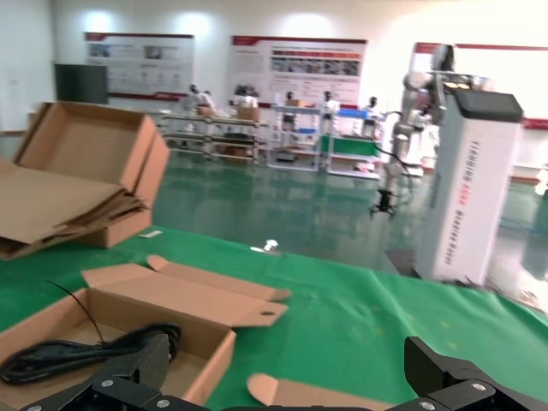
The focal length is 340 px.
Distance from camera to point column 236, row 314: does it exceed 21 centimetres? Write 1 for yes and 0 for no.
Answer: 1
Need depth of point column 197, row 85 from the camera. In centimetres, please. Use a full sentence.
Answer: From where the picture was taken, point column 197, row 85 is about 633.7 centimetres away.
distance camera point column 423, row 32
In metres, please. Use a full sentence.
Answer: The camera is separated from point column 423, row 32 by 5.320 metres.
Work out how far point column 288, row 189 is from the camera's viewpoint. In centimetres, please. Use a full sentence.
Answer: Point column 288, row 189 sits 450.2 centimetres from the camera.
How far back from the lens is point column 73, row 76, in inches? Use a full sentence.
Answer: The camera is separated from point column 73, row 76 by 239.3 inches.
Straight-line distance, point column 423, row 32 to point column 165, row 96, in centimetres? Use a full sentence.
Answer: The 3D distance between point column 423, row 32 and point column 165, row 96 comes to 467.2 centimetres.
